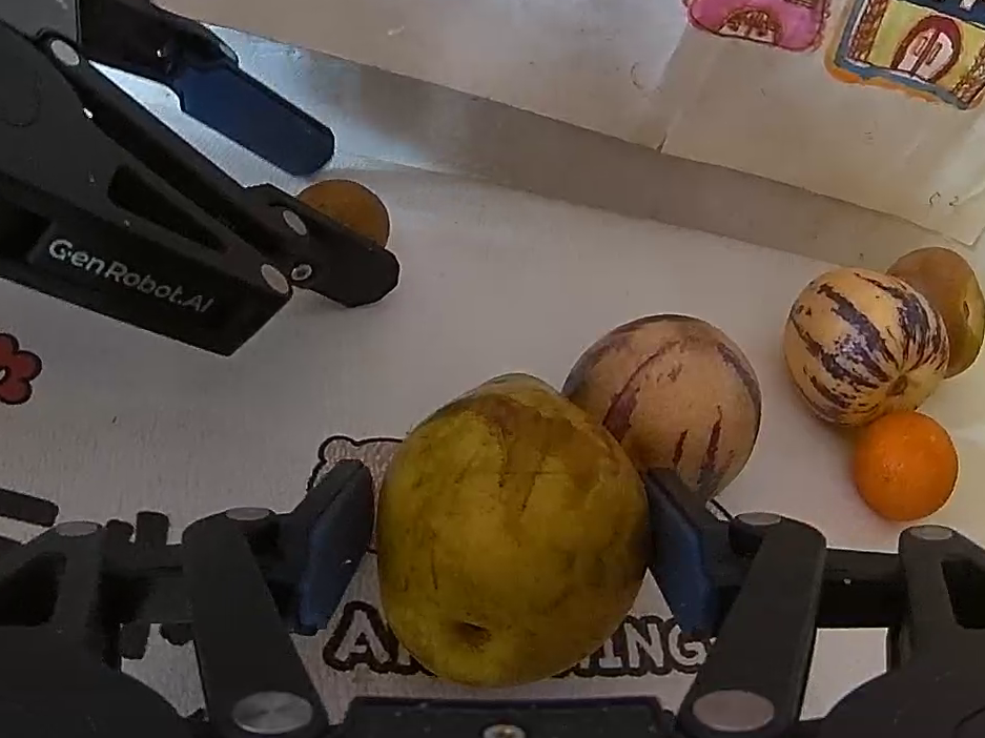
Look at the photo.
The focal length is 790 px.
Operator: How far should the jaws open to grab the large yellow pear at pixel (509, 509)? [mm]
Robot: About 46 millimeters
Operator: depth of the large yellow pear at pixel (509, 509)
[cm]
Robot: About 11.3 centimeters
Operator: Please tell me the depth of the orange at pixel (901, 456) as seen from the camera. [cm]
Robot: About 20.4 centimeters
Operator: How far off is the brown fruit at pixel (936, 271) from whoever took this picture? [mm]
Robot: About 252 millimeters
